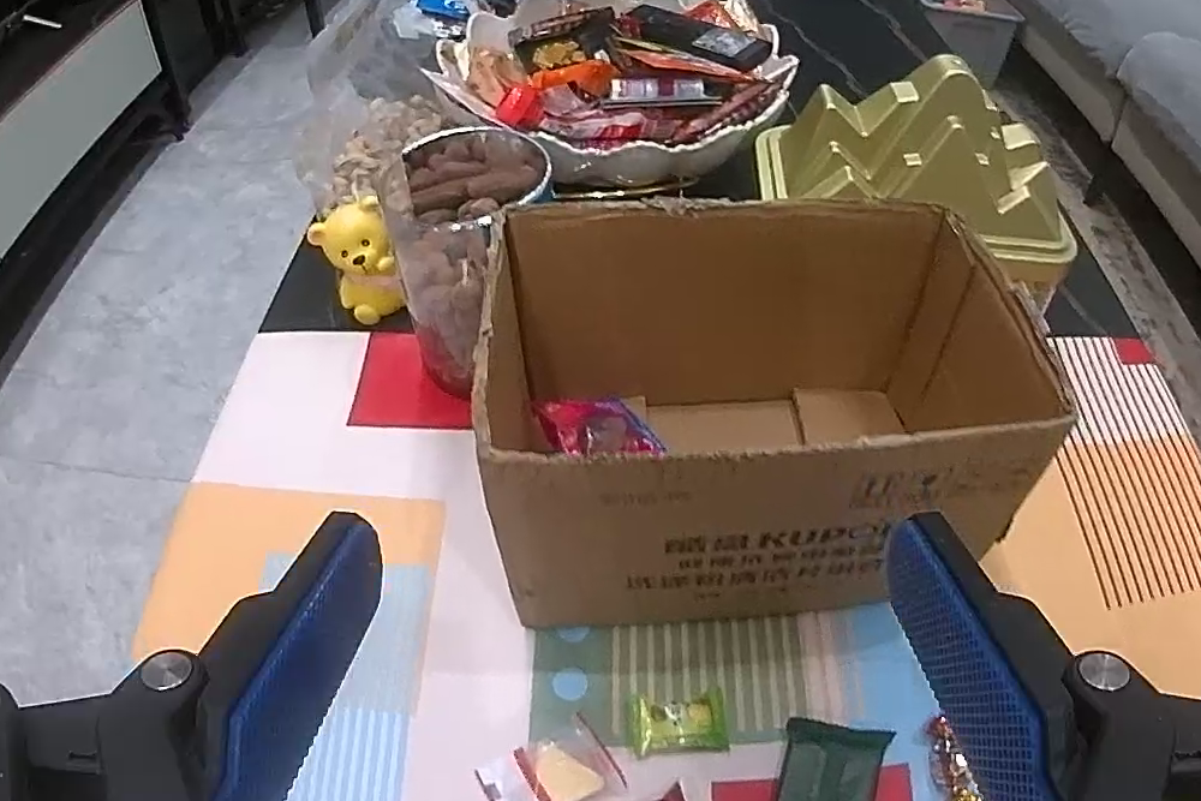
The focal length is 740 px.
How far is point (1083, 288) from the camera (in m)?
0.538
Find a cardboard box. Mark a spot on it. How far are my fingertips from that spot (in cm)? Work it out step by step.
Where the fingertips would meet: pixel (633, 515), depth ~ 13.1 cm
Cardboard box: pixel (838, 370), depth ~ 43.5 cm
Forward = object depth - fingertip depth = 43.5 - 13.1 = 30.4 cm
Right of the fingertips ~ 12.4 cm
Down from the fingertips ~ -0.6 cm
Total distance = sqrt(forward**2 + right**2 + down**2) = sqrt(30.4**2 + 12.4**2 + (-0.6)**2) = 32.8 cm
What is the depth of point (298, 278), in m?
0.540
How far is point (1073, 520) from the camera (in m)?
0.387
